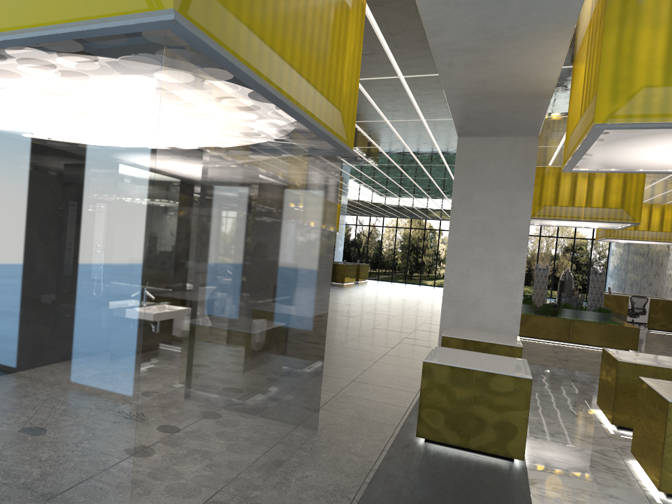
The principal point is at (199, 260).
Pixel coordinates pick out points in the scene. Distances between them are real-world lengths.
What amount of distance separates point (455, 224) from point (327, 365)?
4.45 meters

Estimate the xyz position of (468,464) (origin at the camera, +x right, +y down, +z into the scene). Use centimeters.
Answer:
(337, 256, 704)

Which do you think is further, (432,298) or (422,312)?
(432,298)

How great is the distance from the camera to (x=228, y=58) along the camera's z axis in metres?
4.06

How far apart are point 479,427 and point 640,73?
177 inches

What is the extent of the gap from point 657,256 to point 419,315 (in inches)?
665

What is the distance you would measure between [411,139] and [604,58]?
33.6 feet

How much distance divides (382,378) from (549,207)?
11.6m

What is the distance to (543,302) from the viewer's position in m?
21.0

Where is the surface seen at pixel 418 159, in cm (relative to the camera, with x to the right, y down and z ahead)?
(756, -350, 1934)

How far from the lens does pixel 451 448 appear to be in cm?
753

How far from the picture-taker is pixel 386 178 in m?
24.9

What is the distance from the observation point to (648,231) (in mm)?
26143

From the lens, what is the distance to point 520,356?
9.64 metres

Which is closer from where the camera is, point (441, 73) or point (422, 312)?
point (441, 73)

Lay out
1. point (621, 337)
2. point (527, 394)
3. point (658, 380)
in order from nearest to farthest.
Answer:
1. point (527, 394)
2. point (658, 380)
3. point (621, 337)

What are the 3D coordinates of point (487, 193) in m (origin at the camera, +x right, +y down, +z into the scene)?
(6.49, -1.51, 12.61)

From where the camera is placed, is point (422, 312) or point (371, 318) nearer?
point (371, 318)

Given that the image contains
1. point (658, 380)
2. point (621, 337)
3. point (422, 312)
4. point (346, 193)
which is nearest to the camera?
point (658, 380)

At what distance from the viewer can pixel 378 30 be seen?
8.59 meters

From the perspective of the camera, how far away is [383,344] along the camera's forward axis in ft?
51.9

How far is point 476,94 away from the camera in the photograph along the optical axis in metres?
9.46

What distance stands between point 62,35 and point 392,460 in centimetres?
608
